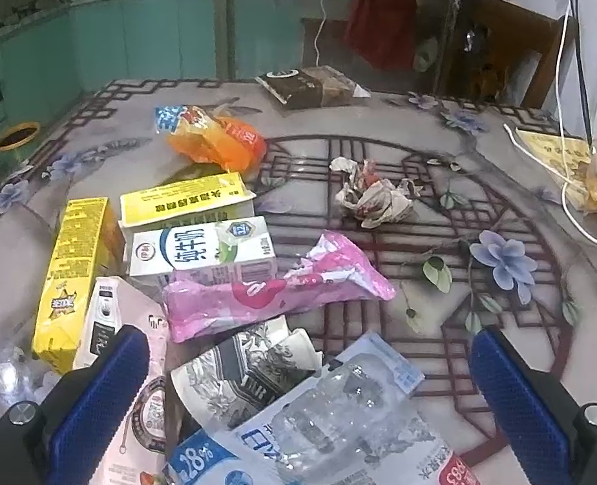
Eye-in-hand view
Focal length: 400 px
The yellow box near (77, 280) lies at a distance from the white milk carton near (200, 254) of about nine centimetres.
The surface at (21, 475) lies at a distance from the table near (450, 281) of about thirty-three centimetres.
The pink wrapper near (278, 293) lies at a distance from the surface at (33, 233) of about twenty-nine centimetres.
